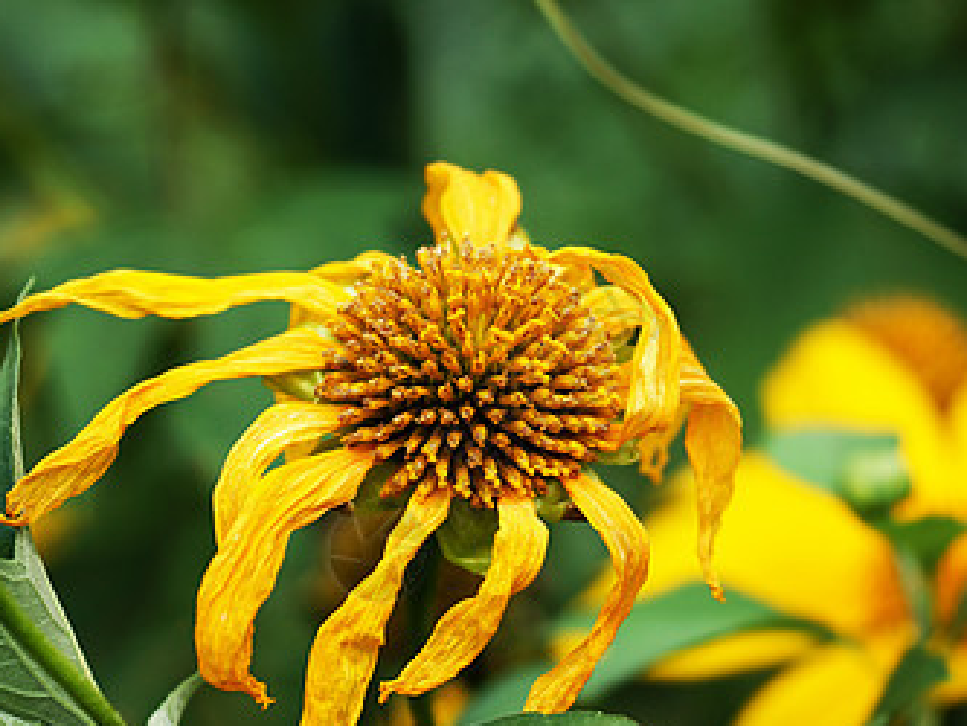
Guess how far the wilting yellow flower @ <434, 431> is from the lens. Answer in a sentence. The depth is 220 mm.
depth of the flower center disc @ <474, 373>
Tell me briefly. 224 mm from the camera.
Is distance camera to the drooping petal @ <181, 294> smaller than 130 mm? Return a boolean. false
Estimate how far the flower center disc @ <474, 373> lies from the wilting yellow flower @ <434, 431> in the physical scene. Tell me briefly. Roughly 8 mm.
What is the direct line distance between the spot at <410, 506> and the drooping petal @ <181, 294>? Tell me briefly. Close to 33 mm.
